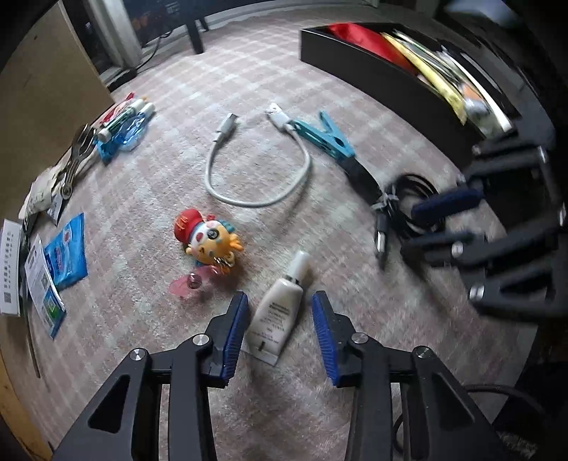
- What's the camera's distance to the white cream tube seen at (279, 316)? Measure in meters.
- In this image, the depth of the white cream tube seen at (279, 316) is roughly 0.117 m.
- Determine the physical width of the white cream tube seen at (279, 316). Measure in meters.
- Side to side, the width of the white cream tube seen at (279, 316) is about 0.022 m.
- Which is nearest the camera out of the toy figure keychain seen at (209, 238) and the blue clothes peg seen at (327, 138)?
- Of the toy figure keychain seen at (209, 238) and the blue clothes peg seen at (327, 138), the camera is closer to the toy figure keychain.
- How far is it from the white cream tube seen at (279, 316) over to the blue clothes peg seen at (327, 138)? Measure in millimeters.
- The vector from the white cream tube seen at (279, 316) to the blue clothes peg seen at (327, 138) has a length of 127 mm.
